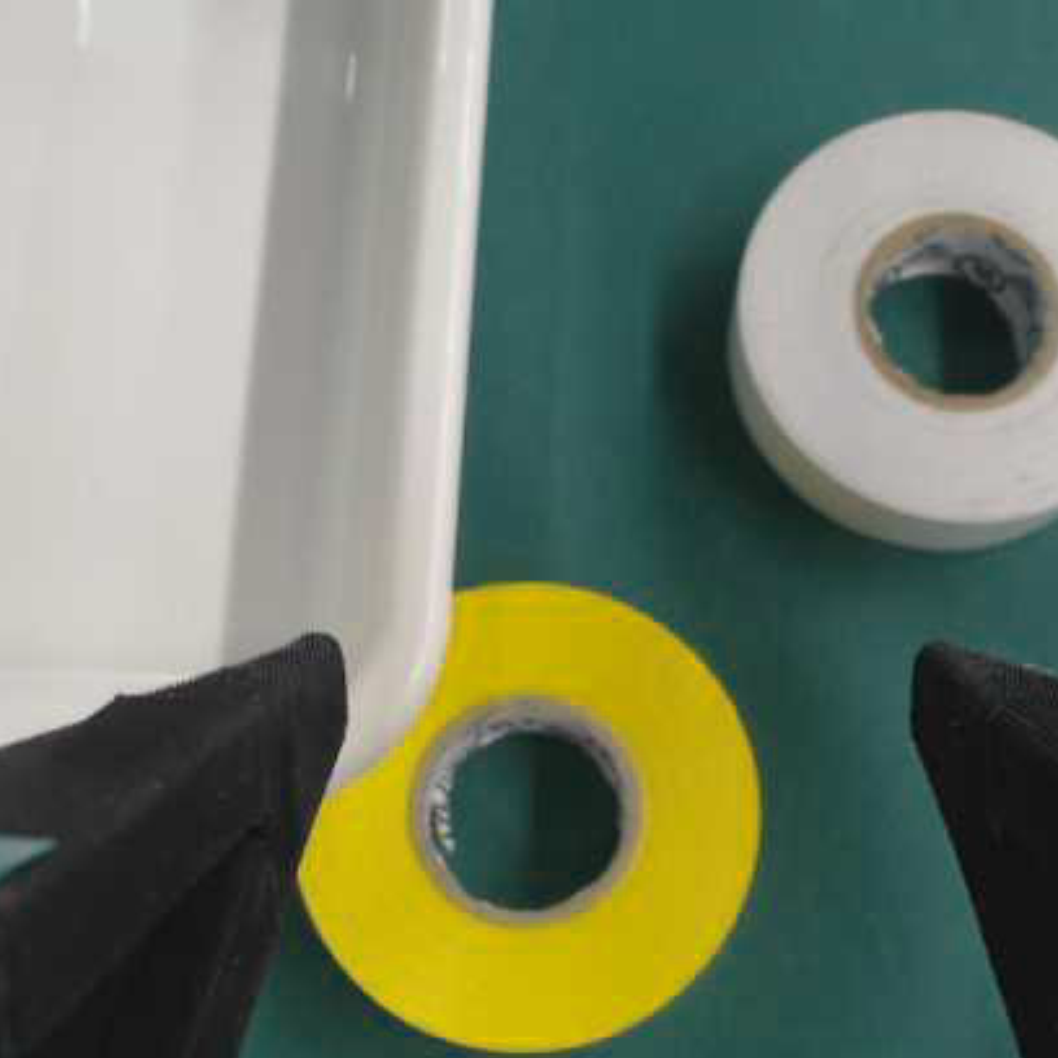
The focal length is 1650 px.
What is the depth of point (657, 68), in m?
0.312
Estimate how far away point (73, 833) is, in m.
0.107
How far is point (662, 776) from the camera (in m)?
0.262
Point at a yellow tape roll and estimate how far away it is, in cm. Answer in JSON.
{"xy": [556, 659], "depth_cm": 26.6}
